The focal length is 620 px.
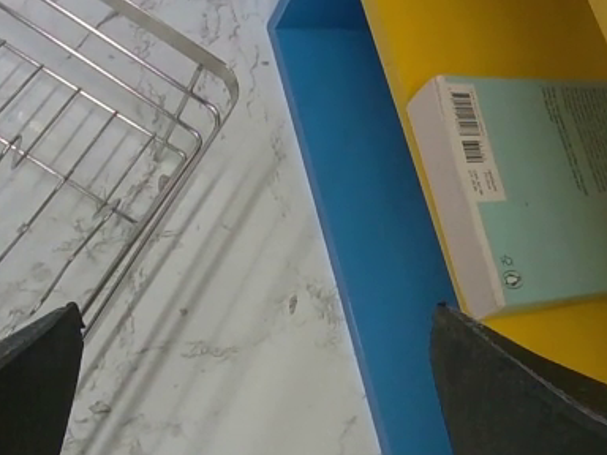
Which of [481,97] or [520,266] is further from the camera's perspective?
[481,97]

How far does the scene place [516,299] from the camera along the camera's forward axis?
0.31 metres

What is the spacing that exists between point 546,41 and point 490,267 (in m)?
0.20

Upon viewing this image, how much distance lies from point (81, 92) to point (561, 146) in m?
0.32

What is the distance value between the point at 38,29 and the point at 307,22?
0.21m

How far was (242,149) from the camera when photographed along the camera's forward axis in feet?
1.57

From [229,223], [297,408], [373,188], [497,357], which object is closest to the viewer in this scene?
[497,357]

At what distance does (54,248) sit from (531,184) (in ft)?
0.97

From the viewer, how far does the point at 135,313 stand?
404mm

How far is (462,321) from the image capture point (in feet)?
0.44

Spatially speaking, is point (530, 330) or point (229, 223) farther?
point (229, 223)

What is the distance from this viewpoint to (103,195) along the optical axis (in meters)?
0.42

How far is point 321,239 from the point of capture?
0.48 meters

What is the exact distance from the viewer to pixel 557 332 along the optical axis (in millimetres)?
337

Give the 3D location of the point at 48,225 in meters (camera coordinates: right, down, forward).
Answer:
(-0.170, -0.002, 0.402)

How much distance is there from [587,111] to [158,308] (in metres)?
0.29

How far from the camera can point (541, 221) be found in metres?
0.34

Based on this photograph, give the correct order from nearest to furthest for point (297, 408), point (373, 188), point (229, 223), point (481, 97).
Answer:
1. point (481, 97)
2. point (297, 408)
3. point (229, 223)
4. point (373, 188)

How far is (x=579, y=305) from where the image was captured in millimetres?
348

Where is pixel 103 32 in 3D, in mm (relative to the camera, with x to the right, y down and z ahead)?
(-154, -150, 468)

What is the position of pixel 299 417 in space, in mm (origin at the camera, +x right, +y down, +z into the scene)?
(-3, 130, 422)

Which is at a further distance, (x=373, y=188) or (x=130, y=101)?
(x=373, y=188)

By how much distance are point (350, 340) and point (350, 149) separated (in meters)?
0.15
